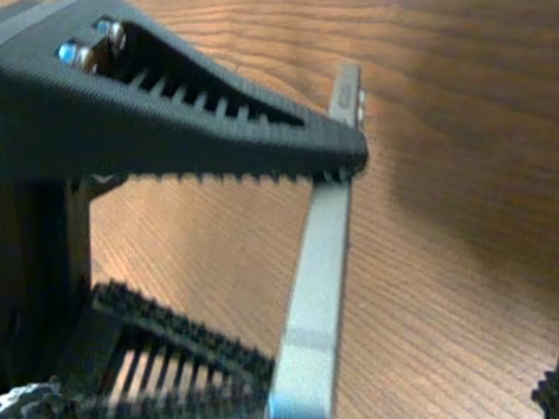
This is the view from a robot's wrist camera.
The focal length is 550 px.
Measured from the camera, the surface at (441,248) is 0.23 metres away.
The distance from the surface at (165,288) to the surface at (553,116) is 0.31 metres.
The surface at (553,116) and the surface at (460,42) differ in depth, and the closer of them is the surface at (553,116).
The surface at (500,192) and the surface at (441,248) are 0.03 metres apart.
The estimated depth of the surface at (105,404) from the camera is 0.15 metres.
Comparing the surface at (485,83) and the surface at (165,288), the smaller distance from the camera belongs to the surface at (485,83).
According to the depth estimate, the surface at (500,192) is 0.21 metres from the camera.
